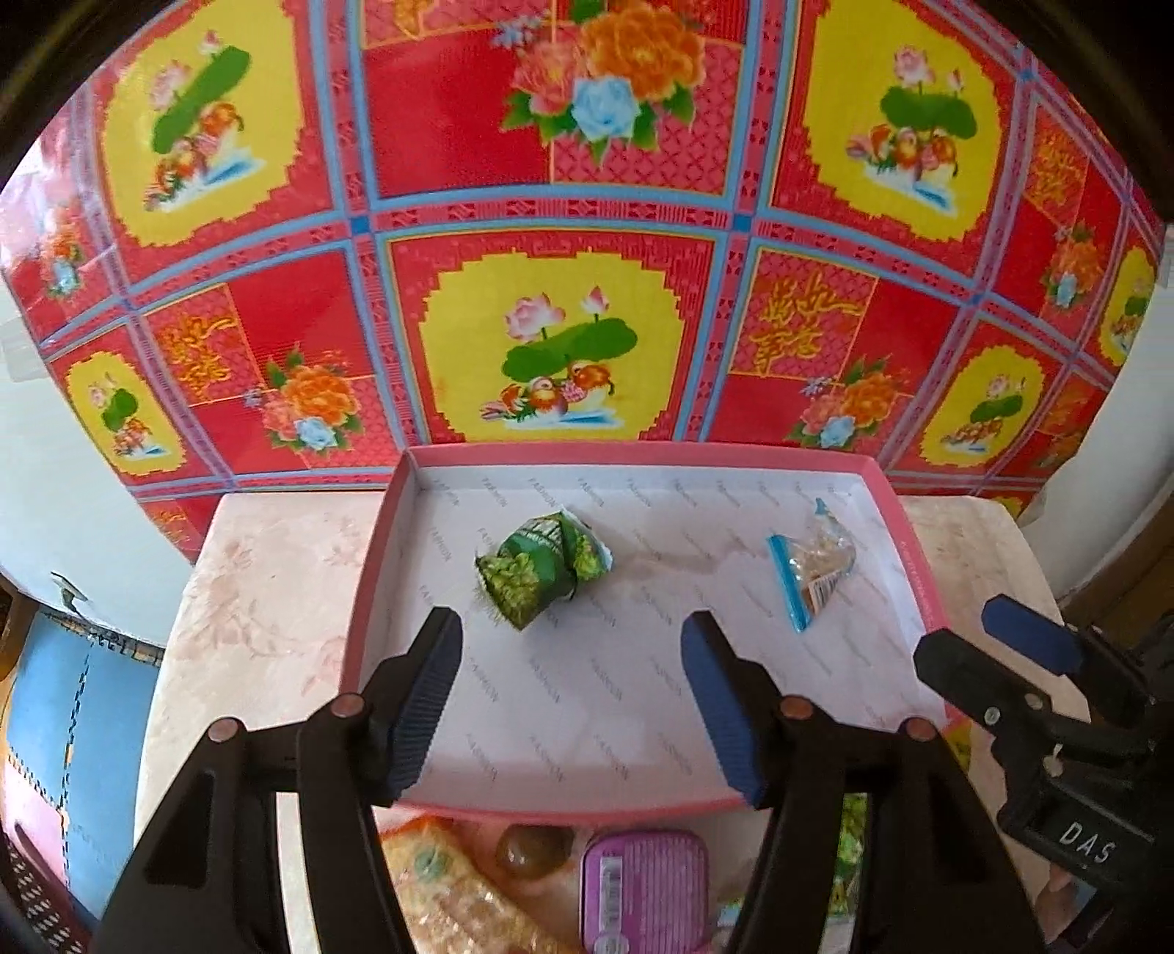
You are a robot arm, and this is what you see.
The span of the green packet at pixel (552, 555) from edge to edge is 5.3 centimetres.
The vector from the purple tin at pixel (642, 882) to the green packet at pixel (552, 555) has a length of 13.8 centimetres.
